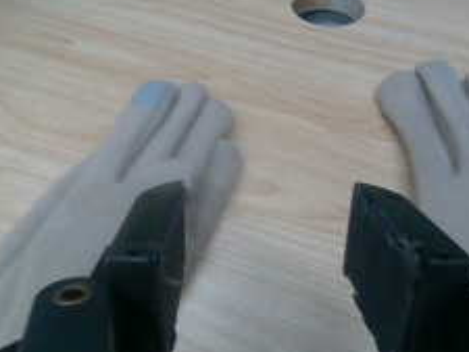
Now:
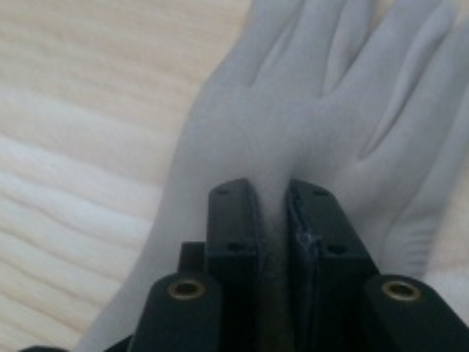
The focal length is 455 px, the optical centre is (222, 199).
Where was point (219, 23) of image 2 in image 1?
hidden
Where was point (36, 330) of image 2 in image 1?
out of view
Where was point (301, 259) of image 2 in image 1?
on the gripper
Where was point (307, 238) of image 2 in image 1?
on the gripper
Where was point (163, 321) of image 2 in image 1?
on the gripper
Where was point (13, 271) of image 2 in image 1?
out of view
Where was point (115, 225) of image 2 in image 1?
out of view
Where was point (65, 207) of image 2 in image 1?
out of view
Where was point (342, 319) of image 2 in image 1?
on the gripper
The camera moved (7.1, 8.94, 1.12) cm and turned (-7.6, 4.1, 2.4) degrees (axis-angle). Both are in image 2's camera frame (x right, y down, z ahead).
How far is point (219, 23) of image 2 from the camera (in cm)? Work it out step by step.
Match in image 1: hidden, so can't triangulate
Estimated depth ≈ 17.3 cm
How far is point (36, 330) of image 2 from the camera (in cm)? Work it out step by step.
Match in image 1: out of view, so can't triangulate
Estimated depth ≈ 11.6 cm
